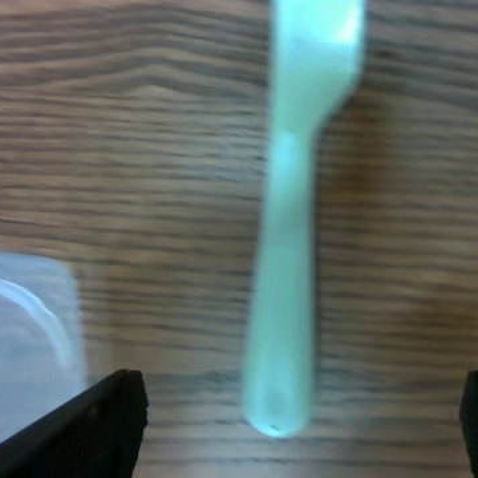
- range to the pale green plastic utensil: 0.108 m
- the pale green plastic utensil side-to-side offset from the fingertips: Right: 0.005 m
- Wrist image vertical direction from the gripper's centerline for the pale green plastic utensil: Up
